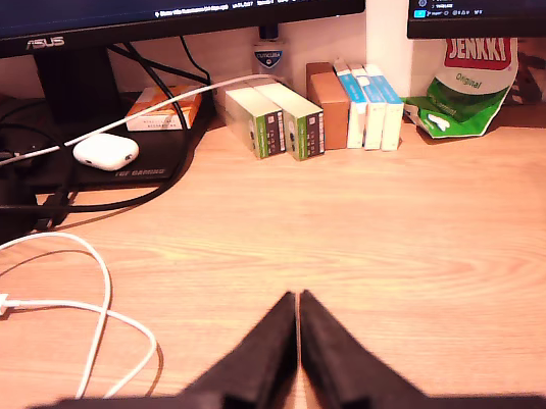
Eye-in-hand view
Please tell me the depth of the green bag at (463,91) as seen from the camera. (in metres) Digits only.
0.532
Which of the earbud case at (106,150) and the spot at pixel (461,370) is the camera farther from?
earbud case at (106,150)
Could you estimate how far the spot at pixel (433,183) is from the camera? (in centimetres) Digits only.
42.2
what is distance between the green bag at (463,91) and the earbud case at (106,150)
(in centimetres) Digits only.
39.9
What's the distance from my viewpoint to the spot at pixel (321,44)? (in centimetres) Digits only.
58.7
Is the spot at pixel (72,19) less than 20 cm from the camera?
No.
